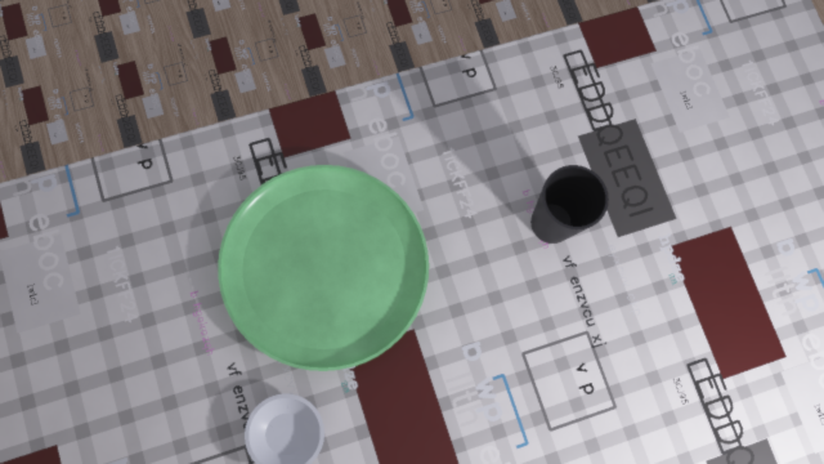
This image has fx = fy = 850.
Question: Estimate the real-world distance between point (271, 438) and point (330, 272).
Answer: 7 inches

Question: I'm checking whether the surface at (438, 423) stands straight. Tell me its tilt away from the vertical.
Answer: 90 degrees

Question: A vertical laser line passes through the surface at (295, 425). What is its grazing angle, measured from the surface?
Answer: 89 degrees

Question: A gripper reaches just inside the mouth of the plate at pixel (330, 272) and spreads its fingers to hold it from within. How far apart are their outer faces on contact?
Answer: 9 inches

